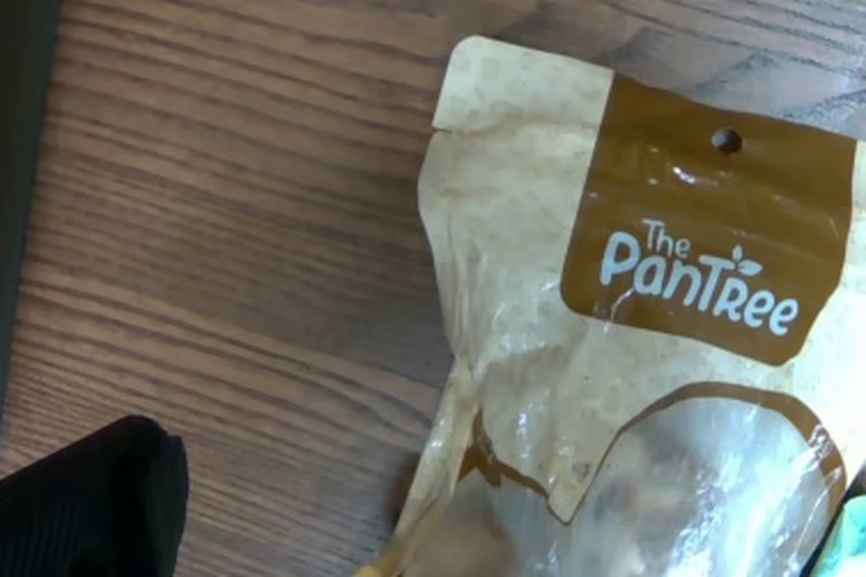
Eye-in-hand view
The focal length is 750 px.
fingertip plane to the brown PanTree pouch at pixel column 713, row 265: 8.6 cm
L/R offset to the brown PanTree pouch at pixel column 713, row 265: 4.5 cm right
